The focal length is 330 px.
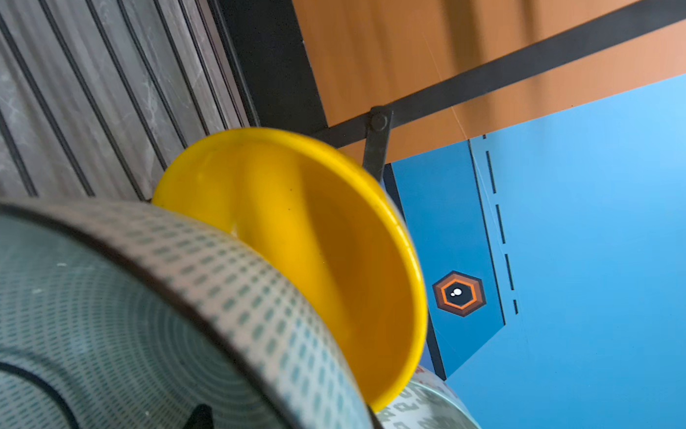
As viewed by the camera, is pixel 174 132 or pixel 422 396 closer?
pixel 174 132

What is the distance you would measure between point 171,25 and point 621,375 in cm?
44.1

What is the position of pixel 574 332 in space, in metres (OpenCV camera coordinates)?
(0.202, 0.100, 0.330)

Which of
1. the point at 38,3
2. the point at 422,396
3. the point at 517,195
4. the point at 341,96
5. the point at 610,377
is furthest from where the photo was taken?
the point at 610,377

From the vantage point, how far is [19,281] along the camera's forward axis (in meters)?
0.07

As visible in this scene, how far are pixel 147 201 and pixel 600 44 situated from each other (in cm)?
20.5

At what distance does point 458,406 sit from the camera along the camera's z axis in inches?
6.81

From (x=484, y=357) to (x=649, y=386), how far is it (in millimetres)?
124

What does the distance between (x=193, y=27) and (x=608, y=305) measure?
0.38m

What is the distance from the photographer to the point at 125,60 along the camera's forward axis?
147mm

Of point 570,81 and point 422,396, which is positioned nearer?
point 422,396

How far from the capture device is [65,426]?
0.09 meters

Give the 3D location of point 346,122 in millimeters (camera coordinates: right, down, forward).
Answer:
(0, -48, 190)

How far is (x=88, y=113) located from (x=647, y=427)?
48.8cm

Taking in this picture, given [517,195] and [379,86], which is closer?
[379,86]

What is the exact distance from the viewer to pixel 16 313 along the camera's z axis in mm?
70

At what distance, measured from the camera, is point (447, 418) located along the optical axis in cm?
21.3

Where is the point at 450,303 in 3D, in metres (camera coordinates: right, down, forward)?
(0.103, 0.085, 0.350)

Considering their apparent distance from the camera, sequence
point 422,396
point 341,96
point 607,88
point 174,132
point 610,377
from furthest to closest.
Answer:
point 610,377
point 607,88
point 422,396
point 341,96
point 174,132

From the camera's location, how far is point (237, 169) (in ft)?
0.40

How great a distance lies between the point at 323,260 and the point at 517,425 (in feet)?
1.16

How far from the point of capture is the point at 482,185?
0.31m

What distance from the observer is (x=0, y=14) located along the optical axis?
10.2 cm
